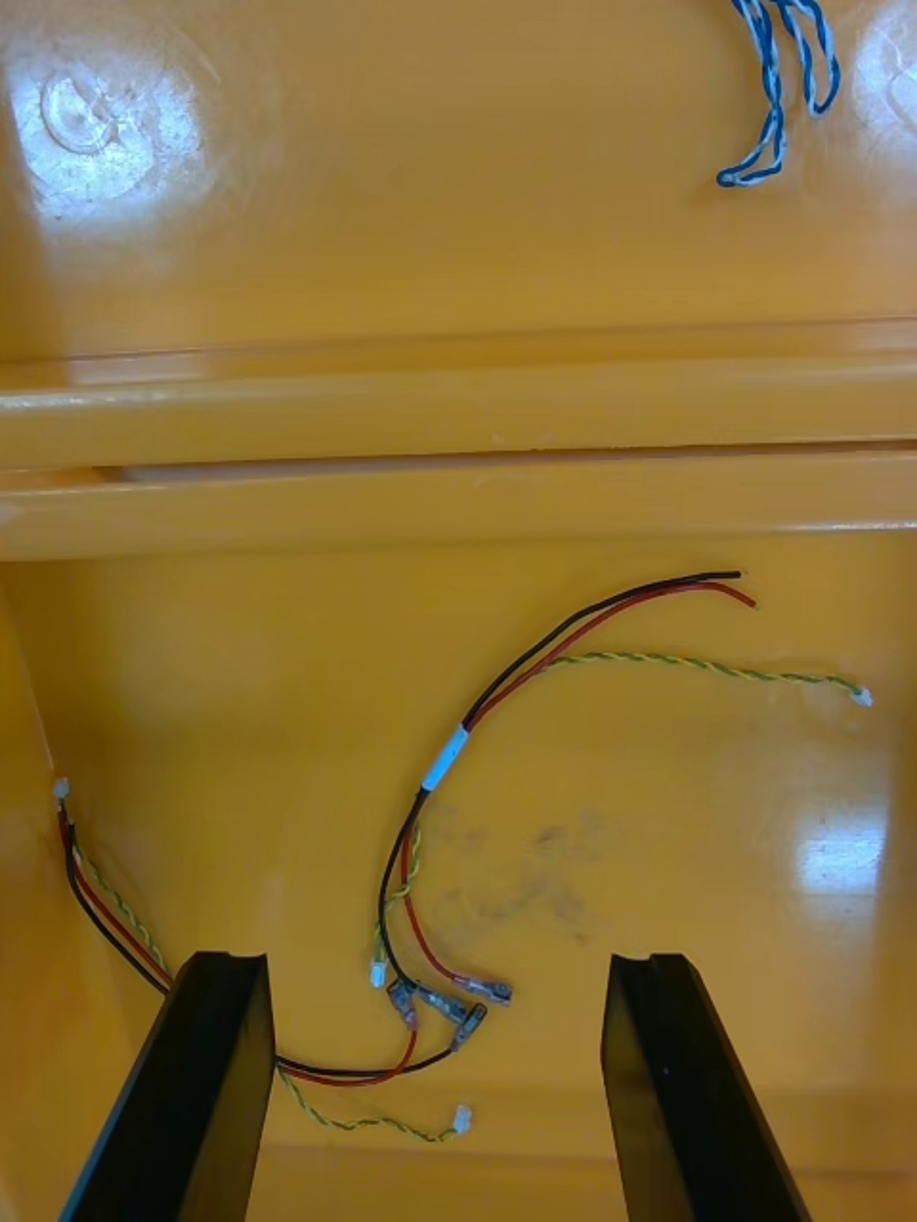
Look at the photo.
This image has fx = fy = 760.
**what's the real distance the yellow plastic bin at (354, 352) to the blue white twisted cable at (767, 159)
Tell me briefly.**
approx 10.7 cm

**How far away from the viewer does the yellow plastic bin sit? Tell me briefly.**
19.2 cm from the camera.

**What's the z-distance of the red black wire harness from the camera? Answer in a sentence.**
I'd estimate 22.1 cm.

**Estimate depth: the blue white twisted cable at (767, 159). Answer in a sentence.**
Its depth is about 17.2 cm.

